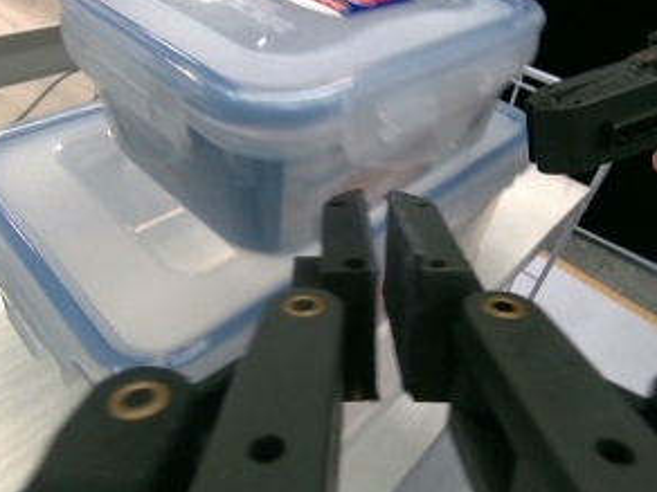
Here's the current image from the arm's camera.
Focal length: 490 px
Between point (577,102) and point (633,383), the greater distance from the camera belongs to point (633,383).
Ranking point (453,484) and point (75,277) by depth, the farther comes out as point (453,484).
Going straight from point (232,288) to point (577,102) covers 119mm.
From point (230,299) to point (453,484) it is 300mm.
Between point (532,198) and point (230,299), the one that comes first in depth is point (230,299).
